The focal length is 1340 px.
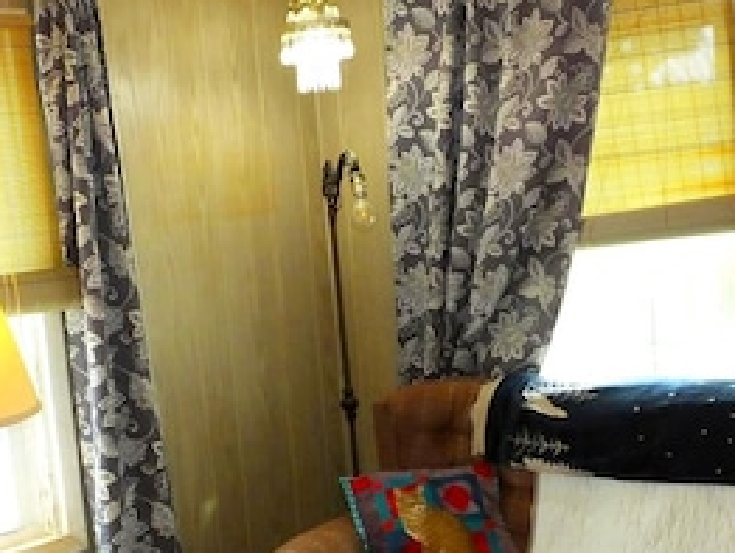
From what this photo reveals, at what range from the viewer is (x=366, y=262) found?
13.9 feet

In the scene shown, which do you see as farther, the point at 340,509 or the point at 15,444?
the point at 340,509

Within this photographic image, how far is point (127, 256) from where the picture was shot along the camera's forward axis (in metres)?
3.44

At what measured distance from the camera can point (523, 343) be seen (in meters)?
3.77

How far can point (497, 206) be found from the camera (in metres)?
3.73

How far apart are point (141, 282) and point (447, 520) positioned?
106 cm

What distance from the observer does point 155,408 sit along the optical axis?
3504 mm

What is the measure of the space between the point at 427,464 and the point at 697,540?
805 mm

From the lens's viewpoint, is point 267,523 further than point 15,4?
Yes

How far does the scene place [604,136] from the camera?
3.67m

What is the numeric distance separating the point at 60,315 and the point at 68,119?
51 centimetres

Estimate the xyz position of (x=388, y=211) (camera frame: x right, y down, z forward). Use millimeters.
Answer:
(63, -193, 4137)

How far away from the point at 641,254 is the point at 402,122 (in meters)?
0.78

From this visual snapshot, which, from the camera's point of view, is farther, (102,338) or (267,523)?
(267,523)

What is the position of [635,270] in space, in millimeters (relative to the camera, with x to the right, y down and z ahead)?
(750, -12, 3804)

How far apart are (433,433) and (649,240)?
0.78 meters

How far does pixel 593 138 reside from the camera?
3634 millimetres

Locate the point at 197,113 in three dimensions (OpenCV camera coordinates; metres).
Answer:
(-0.48, -0.46, 3.85)

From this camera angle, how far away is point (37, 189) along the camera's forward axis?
11.1 ft

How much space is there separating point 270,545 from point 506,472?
89 cm

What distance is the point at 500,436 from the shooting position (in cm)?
355
